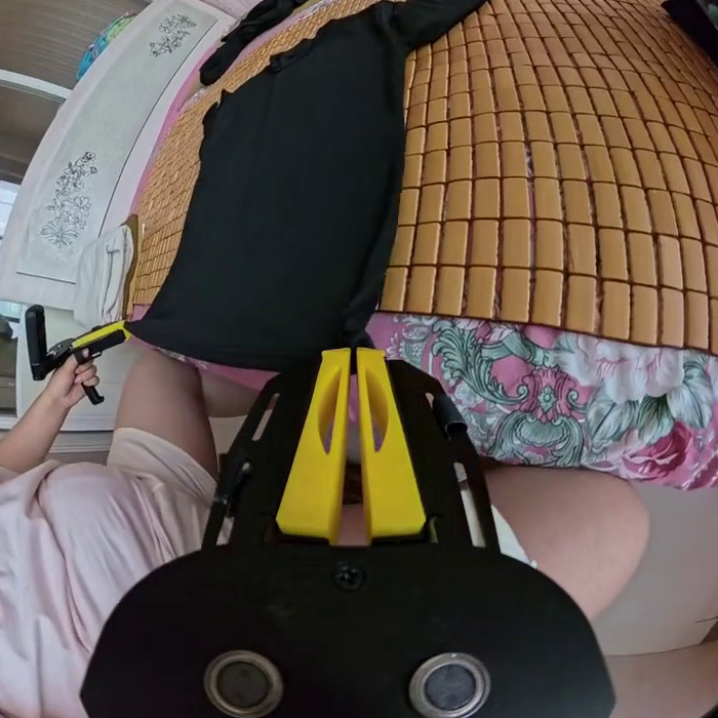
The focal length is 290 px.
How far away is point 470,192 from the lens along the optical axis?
202 mm

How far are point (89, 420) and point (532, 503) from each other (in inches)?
63.48

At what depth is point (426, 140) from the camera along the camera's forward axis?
227mm

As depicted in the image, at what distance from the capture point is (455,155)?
0.687 ft

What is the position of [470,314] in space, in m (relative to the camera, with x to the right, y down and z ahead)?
(0.081, -0.032, 0.200)

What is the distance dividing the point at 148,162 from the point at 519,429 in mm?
1531

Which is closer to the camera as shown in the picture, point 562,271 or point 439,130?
point 562,271

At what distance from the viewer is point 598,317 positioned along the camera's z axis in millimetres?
154

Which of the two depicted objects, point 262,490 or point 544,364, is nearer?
point 262,490

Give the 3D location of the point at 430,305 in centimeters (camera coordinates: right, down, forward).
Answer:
(5.5, -4.1, 21.8)

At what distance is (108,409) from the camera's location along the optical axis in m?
1.055

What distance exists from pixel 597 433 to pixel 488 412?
3.24 inches

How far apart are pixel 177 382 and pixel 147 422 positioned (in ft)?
0.368

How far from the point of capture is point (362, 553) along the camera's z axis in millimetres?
49

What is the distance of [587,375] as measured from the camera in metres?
0.159

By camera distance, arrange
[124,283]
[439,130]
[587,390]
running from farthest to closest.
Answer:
[124,283]
[439,130]
[587,390]

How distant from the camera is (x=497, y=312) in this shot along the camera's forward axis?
189 mm

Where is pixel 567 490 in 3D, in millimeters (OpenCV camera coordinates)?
(147, 93, 161)

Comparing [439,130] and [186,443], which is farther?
[186,443]

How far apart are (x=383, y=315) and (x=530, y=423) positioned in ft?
0.474

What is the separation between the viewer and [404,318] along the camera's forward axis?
23.3 centimetres

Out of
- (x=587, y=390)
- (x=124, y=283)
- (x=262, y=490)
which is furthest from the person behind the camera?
(x=124, y=283)

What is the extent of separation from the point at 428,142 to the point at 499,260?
0.142 m
